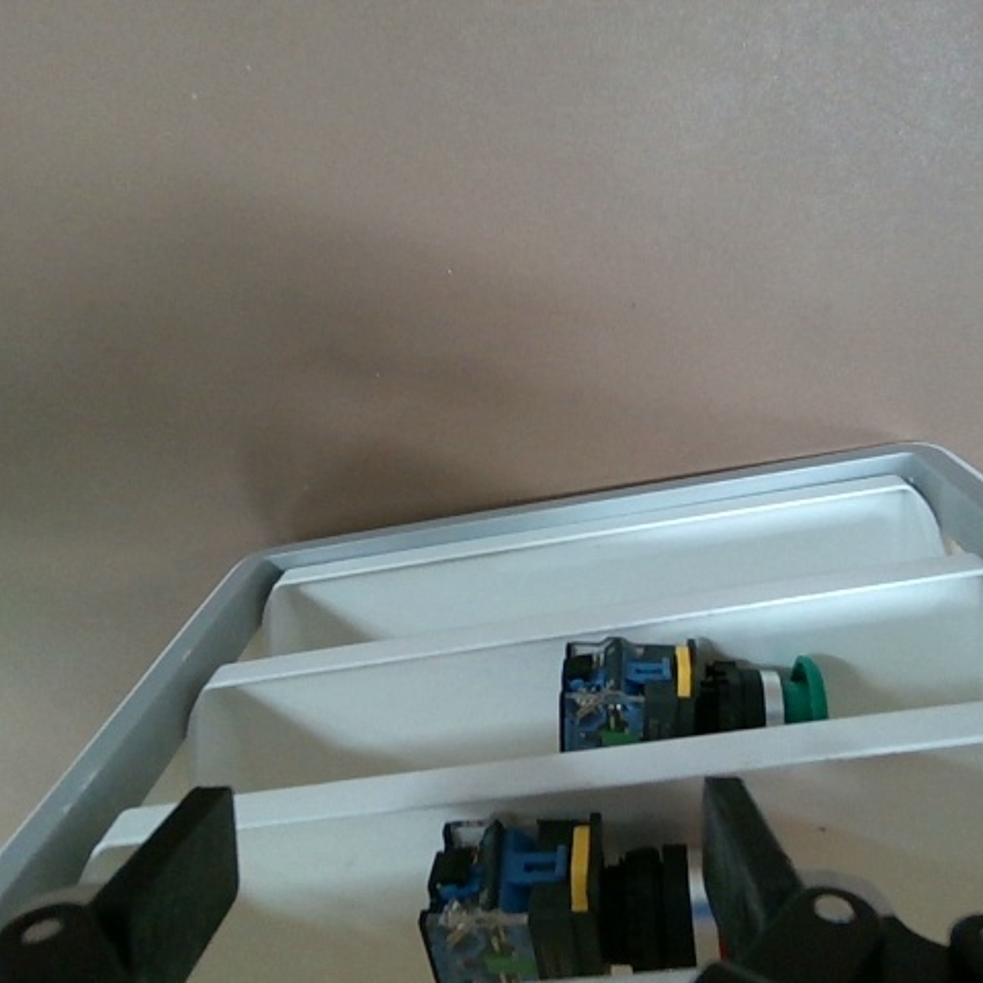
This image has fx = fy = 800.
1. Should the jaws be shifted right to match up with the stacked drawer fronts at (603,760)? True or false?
true
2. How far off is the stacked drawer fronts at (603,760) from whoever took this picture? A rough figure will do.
189 millimeters
